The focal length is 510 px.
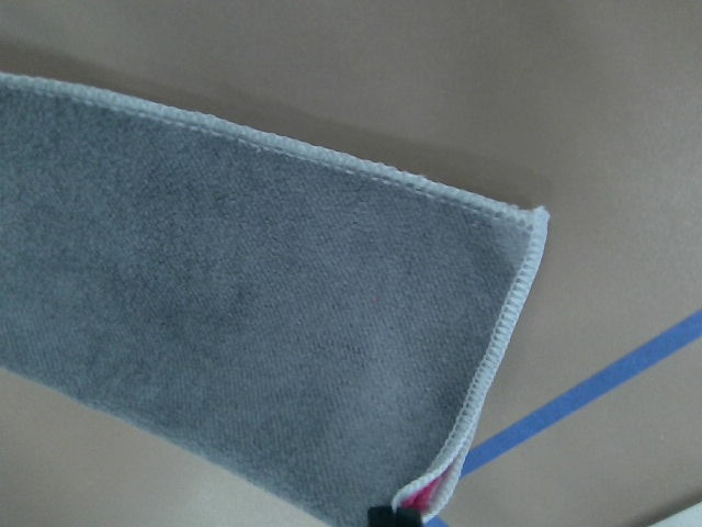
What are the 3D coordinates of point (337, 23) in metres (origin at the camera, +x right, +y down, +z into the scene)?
(-0.004, -0.075, 0.159)

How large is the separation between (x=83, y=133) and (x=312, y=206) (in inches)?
3.59

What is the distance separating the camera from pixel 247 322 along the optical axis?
19.4 centimetres

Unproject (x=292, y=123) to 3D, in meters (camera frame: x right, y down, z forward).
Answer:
(-0.020, -0.047, 0.174)

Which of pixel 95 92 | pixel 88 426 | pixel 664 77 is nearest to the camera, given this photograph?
pixel 664 77

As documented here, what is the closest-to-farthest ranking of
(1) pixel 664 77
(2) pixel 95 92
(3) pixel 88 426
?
(1) pixel 664 77, (2) pixel 95 92, (3) pixel 88 426

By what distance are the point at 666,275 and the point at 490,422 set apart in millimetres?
91

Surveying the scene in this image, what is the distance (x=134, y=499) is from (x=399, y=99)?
9.49 inches

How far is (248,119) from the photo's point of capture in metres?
0.17

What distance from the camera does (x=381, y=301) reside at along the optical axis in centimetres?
18.6

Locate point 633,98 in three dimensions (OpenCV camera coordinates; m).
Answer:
(0.089, -0.051, 0.159)

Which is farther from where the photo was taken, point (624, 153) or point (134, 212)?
point (134, 212)

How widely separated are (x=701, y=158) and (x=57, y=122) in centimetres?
22.6

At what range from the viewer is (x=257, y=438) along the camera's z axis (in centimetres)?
19.0

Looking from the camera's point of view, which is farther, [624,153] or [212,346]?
[212,346]

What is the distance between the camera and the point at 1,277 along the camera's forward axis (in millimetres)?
207

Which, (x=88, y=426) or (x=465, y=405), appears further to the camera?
(x=88, y=426)

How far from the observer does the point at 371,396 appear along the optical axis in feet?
0.61

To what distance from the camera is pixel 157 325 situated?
7.89 inches

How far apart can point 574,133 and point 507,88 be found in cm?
2.7

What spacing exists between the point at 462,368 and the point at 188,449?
112mm

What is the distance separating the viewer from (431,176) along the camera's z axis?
176 millimetres

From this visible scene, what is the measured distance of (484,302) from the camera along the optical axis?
181 millimetres
